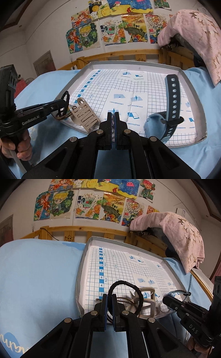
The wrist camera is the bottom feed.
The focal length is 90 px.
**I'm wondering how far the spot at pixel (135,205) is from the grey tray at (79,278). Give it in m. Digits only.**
1.111

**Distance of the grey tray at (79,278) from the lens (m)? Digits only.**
0.144

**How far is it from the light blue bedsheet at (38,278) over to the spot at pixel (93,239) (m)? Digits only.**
0.205

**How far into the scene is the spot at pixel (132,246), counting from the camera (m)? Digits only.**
0.296

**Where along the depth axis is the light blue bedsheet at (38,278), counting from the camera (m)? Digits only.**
0.120

